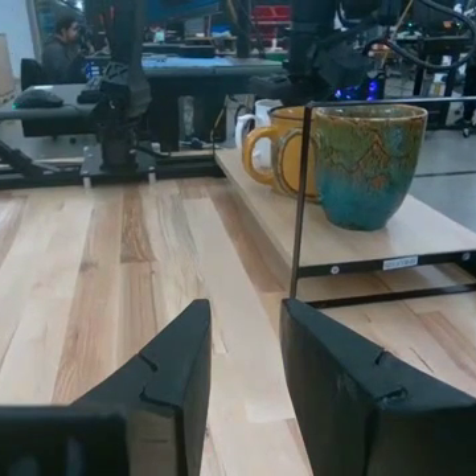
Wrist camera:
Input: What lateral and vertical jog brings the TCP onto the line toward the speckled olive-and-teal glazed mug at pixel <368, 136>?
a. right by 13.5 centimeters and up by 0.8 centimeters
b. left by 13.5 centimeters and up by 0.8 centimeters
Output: a. right by 13.5 centimeters and up by 0.8 centimeters
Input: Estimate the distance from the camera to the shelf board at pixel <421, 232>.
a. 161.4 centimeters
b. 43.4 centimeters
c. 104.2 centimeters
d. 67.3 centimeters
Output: b. 43.4 centimeters
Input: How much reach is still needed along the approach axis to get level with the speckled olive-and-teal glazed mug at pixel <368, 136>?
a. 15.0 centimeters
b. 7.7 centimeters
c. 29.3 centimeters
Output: c. 29.3 centimeters
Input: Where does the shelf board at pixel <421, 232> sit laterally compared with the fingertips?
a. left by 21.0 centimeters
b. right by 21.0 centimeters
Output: b. right by 21.0 centimeters
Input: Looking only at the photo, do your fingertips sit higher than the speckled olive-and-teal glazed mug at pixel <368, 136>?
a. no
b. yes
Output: a. no
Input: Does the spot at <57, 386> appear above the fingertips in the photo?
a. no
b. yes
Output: a. no
